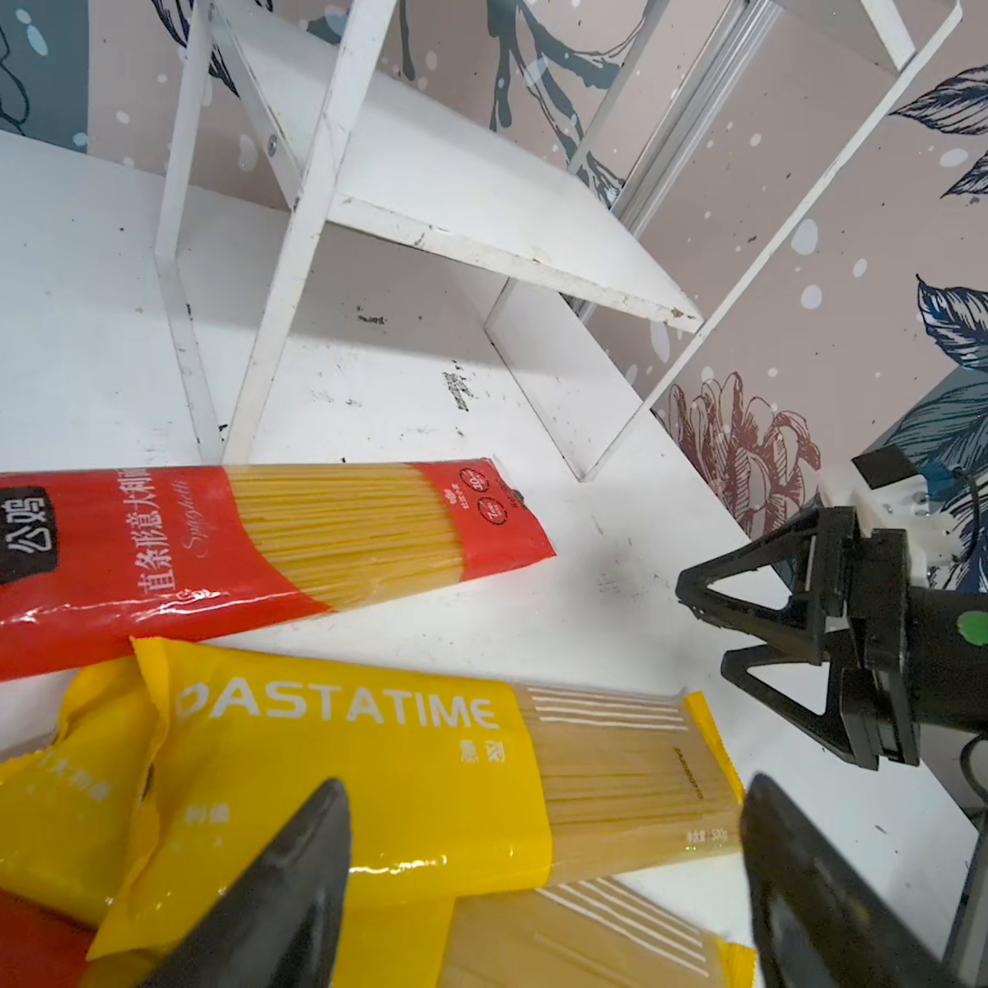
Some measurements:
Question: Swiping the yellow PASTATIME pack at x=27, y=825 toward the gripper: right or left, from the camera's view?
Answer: right

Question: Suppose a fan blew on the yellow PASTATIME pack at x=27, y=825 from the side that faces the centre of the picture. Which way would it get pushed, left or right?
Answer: left

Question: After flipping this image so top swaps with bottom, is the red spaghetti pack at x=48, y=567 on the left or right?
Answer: left

